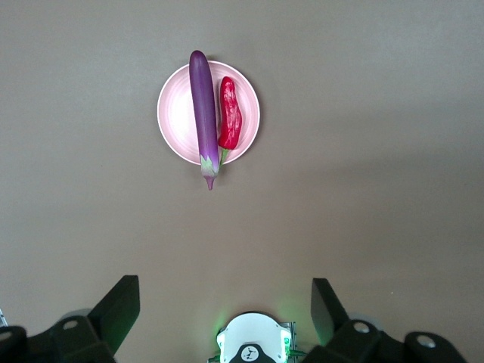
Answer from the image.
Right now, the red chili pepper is 423 mm from the gripper tips.
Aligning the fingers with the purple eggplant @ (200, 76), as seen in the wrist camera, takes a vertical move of 220 mm up.
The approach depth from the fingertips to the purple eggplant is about 364 mm.
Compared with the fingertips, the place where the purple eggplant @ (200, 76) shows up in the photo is higher.
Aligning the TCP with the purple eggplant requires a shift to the left.
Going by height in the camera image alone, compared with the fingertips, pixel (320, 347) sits lower.
